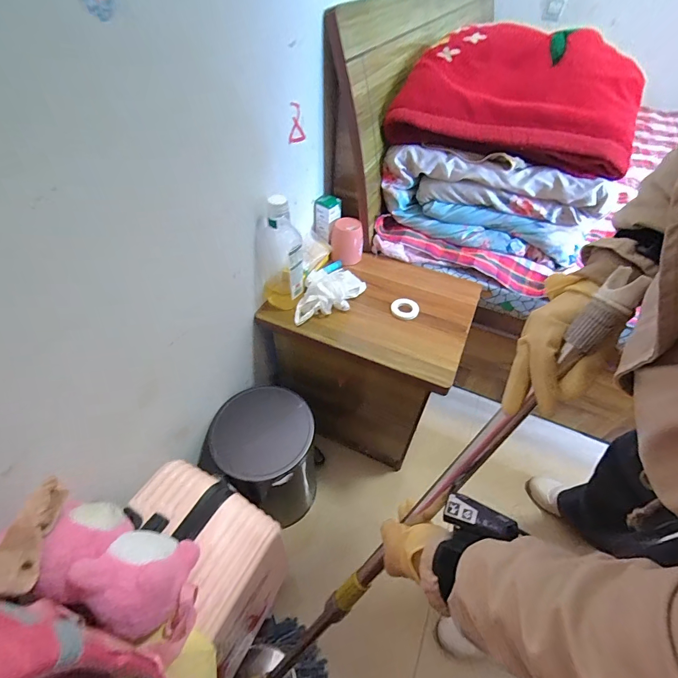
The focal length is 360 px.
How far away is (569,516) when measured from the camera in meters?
1.009

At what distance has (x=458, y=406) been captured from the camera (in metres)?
1.201

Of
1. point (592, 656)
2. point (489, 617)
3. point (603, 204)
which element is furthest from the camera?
point (603, 204)

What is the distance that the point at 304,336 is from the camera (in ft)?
2.533

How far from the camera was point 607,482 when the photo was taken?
0.762 meters

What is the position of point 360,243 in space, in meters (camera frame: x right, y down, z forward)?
(0.056, -0.252, 0.938)

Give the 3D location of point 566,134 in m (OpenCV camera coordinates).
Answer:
(0.464, -0.418, 0.730)

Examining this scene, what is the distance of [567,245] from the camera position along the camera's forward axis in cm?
87.7

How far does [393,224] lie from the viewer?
101.5cm

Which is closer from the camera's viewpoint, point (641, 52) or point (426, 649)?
point (426, 649)

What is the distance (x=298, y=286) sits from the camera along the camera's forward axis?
2.604ft

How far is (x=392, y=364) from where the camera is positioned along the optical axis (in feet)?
2.373

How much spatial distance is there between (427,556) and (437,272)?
2.303 feet

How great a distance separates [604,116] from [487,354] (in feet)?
2.129

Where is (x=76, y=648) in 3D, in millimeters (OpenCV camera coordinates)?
(-214, 252, 292)

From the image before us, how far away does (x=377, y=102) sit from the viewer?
832 mm

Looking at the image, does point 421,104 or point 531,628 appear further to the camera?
point 421,104

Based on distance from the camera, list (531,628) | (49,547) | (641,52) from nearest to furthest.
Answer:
1. (531,628)
2. (49,547)
3. (641,52)

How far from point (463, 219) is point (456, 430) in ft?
2.099

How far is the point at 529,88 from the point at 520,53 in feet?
0.420

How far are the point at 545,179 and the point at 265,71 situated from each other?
62.4 centimetres

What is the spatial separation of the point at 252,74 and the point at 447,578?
28.28 inches
